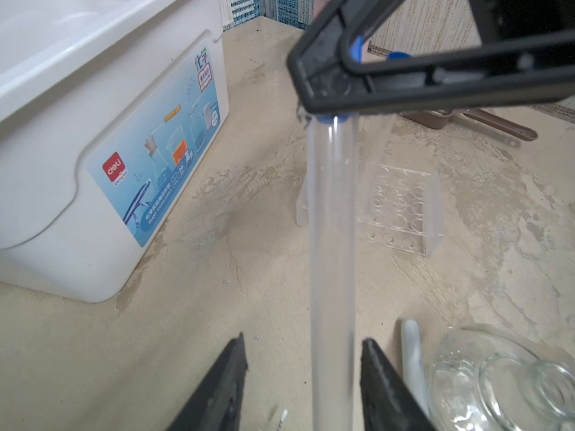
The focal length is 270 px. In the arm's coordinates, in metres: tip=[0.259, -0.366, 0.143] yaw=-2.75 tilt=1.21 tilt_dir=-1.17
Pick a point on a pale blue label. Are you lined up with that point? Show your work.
Pale blue label: at (140, 166)
Where the gripper would land, going straight down: (301, 411)
Error right in the image ≈ -0.128 m
Error up in the image ≈ 0.141 m
Image right, in the arm's axes = (cos(yaw), sin(yaw)) = (cos(-2.75), sin(-2.75)) = (-0.924, -0.382)
Image up, in the arm's axes = (-sin(yaw), cos(yaw)) = (0.382, -0.924)
Move = error right × image right + error up × image up = -0.128 × (-0.924, -0.382) + 0.141 × (0.382, -0.924) = (0.172, -0.081) m
Goal = tip + move = (0.259, -0.366) + (0.172, -0.081) = (0.431, -0.447) m
Distance to move = √(0.172² + (-0.081)²) = 0.190 m
Lined up (within 0.02 m)? 0.190 ≥ 0.02, so no
